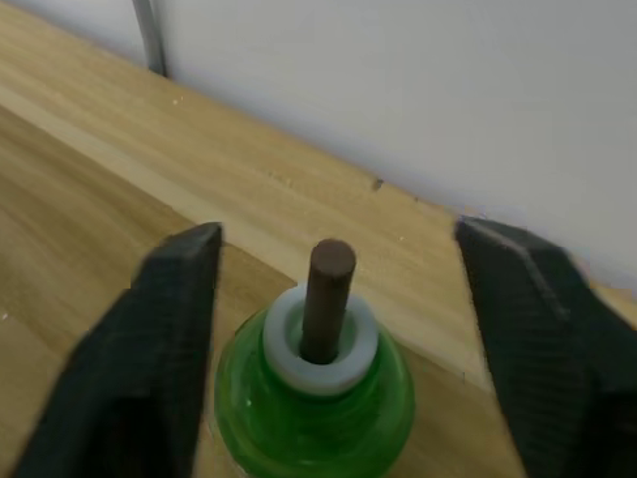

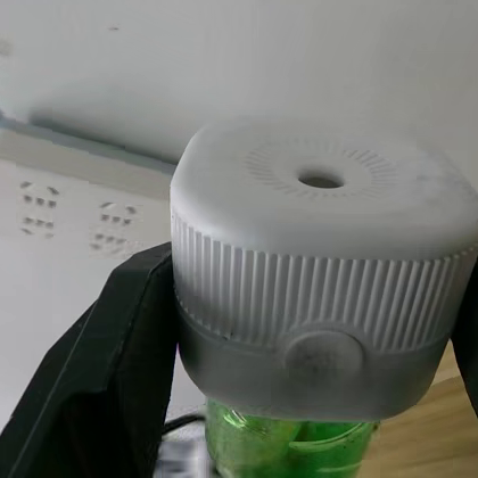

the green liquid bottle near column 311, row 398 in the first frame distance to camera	92 mm
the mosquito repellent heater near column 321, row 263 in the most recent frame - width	51 mm
